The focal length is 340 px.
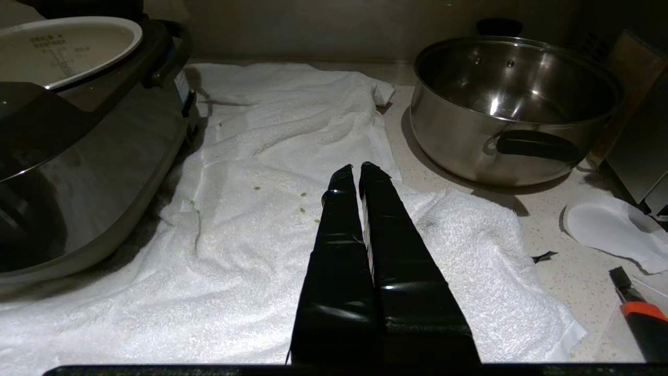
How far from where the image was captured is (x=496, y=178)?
405 millimetres

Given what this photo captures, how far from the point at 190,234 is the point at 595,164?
0.522 meters

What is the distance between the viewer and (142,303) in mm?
315

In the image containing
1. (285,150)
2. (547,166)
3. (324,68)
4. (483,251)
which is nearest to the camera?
(483,251)

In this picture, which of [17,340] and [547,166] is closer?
[17,340]

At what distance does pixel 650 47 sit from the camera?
0.375 m

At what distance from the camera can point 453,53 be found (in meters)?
0.500

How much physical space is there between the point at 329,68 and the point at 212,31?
239mm

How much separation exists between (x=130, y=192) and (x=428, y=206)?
0.963ft

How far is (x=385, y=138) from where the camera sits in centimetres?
49.9

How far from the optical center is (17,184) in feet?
0.788

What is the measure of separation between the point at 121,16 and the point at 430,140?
442mm

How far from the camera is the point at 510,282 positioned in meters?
0.269

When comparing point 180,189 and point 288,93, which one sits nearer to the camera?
point 180,189

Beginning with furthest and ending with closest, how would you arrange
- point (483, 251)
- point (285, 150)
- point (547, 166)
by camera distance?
point (285, 150), point (547, 166), point (483, 251)

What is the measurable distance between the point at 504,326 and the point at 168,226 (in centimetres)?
34.9

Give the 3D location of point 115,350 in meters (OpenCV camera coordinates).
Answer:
(-0.191, 0.134, 0.290)

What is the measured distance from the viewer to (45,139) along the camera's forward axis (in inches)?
9.60

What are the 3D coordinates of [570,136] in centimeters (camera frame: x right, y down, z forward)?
(24.2, -6.1, 34.7)

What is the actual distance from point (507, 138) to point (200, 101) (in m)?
0.491

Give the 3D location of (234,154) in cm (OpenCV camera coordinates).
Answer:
(-14.2, -5.4, 46.6)

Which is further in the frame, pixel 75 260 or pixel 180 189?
pixel 180 189

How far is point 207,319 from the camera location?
306 millimetres
